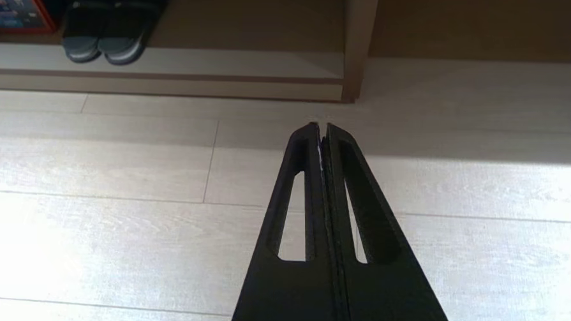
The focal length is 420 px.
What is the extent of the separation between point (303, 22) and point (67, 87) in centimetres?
54.4

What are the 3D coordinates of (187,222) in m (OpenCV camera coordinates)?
(-0.182, 0.115, 0.771)

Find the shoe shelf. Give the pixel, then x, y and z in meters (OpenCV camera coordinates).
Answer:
[233, 65], at (-0.109, -0.199, 0.863)

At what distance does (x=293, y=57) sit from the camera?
0.867 meters

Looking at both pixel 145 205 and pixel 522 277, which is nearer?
pixel 522 277

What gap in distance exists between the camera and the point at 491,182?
793 millimetres

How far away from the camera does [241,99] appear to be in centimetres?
90.9

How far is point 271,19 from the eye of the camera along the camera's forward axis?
0.925 m

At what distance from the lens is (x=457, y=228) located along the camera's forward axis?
0.750 metres

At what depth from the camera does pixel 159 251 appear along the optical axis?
2.441 ft

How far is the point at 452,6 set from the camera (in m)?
1.027

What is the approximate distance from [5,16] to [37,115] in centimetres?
22.1

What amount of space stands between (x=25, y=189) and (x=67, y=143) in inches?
4.75

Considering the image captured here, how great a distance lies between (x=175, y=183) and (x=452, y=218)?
20.78 inches

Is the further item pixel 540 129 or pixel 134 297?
pixel 540 129

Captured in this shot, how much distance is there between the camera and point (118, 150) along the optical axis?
853 millimetres

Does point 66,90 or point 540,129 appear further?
point 66,90

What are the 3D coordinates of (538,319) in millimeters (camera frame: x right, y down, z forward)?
(400, 251, 653)
